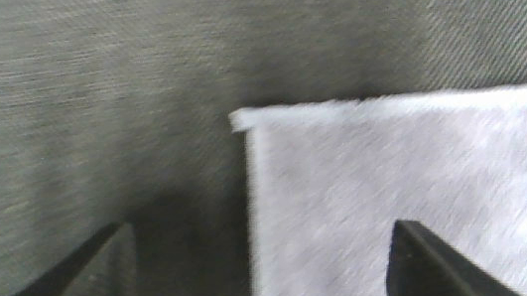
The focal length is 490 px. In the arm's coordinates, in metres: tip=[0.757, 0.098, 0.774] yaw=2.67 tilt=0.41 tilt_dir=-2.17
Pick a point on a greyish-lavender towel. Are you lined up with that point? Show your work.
Greyish-lavender towel: pixel (479, 165)
Spot straight below the gripper: (251, 230)
Gap right in the image ≈ 0.077 m
Gap up in the image ≈ 0.021 m
Image right, in the arm's axes = (cos(yaw), sin(yaw)) = (cos(2.67), sin(2.67)) = (-0.891, 0.454)
Image up, in the arm's axes = (-sin(yaw), cos(yaw)) = (-0.454, -0.891)
Move = gap right × image right + gap up × image up = 0.077 × (-0.891, 0.454) + 0.021 × (-0.454, -0.891) = (-0.078, 0.016) m
Target = tip + move = (0.757, 0.098) + (-0.078, 0.016) = (0.679, 0.114) m
Distance to move = √((-0.078)² + 0.016²) = 0.080 m
Lined up (within 0.02 m)? 0.080 ≥ 0.02, so no
